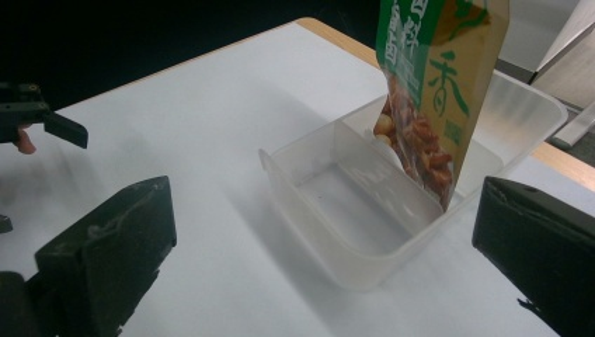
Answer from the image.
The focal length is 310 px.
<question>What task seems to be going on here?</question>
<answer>Placing or removing a food packet</answer>
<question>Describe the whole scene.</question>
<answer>A translucent plastic container sits on a white table with a wood-coloured edge, and a green and tan food packet stands upright in it. Dark gripper fingers show at the left and right of the view. Part of another dark device, with something skin-coloured beside it, is visible at the far left against a black background.</answer>
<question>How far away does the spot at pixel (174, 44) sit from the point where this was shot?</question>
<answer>The depth is 103.2 centimetres.</answer>
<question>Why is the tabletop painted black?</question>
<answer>The tabletop isn't black; it's white.</answer>
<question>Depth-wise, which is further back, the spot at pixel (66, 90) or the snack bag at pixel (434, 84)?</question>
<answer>The spot at pixel (66, 90) is deeper.</answer>
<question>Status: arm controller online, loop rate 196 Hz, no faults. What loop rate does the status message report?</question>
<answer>196 Hz</answer>
